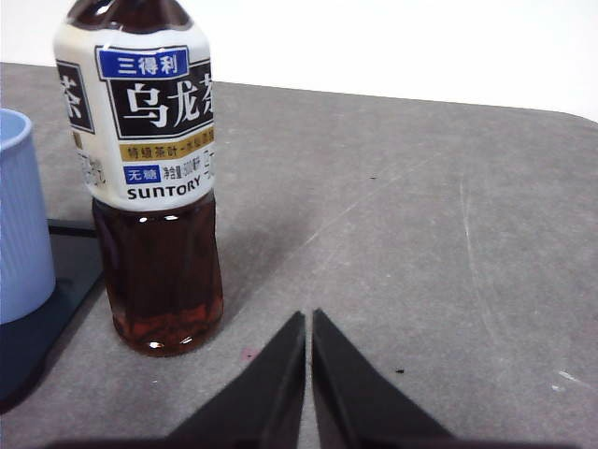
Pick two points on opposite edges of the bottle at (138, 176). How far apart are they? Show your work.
Physical span ≈ 5.7 cm
Opposite edges: (84, 181), (212, 170)
Apparent span = √((212 − 84)² + (181 − 170)²) = 128 px
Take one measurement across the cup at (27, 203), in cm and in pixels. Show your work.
Physical span ≈ 11.6 cm
Opposite edges: (27, 117), (27, 313)
Apparent span = 313 − 117 = 196 px
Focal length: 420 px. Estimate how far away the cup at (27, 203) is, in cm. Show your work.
Distance from the camera = focal length × physical span ÷ apparent span = 420 × 11.6 ÷ 196 = 24.9 cm
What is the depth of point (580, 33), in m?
0.62
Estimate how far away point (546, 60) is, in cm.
64.1
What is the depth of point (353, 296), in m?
0.30
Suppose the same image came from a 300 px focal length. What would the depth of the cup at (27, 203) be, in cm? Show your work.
Distance from the camera = focal length × physical span ÷ apparent span = 300 × 11.6 ÷ 196 = 17.8 cm
